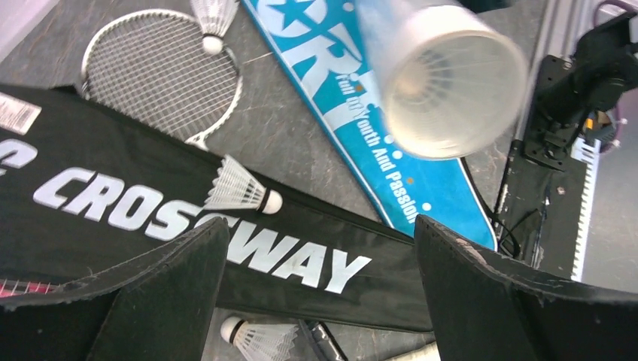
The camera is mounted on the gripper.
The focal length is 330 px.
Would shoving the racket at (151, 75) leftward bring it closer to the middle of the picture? No
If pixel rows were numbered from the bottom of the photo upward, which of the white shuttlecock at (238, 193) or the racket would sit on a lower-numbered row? The white shuttlecock
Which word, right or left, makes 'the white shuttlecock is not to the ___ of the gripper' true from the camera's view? Right
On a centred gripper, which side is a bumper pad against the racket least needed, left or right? Right
